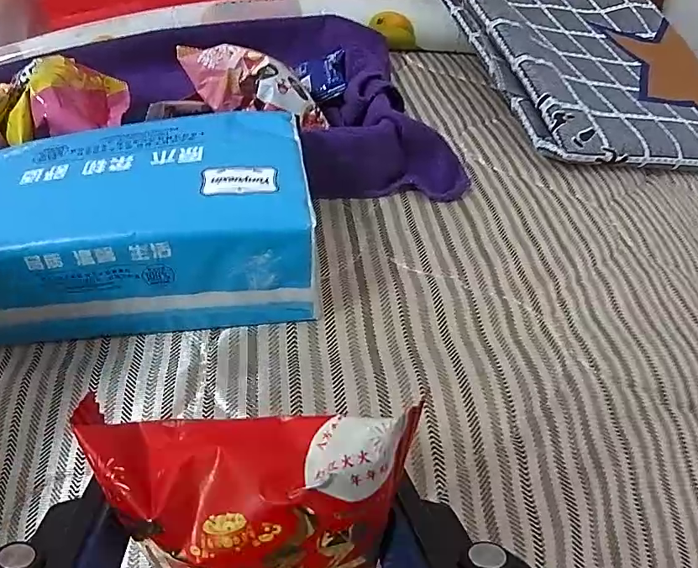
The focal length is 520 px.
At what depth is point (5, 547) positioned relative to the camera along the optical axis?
0.063 meters

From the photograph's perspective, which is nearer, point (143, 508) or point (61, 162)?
point (143, 508)

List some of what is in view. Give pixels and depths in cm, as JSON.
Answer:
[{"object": "red snack packet", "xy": [259, 515], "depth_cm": 7.5}, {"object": "blue tissue pack", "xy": [125, 238], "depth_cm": 16.2}]

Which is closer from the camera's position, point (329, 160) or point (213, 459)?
point (213, 459)

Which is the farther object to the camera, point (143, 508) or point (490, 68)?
point (490, 68)

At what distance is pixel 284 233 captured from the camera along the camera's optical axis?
171 millimetres

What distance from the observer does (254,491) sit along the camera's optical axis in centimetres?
7.6

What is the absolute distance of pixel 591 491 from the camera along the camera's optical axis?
0.540ft

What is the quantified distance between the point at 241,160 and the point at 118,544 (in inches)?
5.62

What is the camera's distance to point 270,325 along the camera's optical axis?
208 mm

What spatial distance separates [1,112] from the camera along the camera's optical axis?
0.803ft

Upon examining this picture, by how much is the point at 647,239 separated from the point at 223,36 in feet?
1.124

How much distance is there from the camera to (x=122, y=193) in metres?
0.174

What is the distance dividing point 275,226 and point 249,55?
0.483 feet

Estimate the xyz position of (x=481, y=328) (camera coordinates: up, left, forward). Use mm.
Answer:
(-18, -57, 216)

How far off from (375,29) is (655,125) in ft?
0.755

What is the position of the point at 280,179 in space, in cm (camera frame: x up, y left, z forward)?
(3.8, 2.4, 18.3)

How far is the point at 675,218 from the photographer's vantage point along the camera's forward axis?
289 millimetres
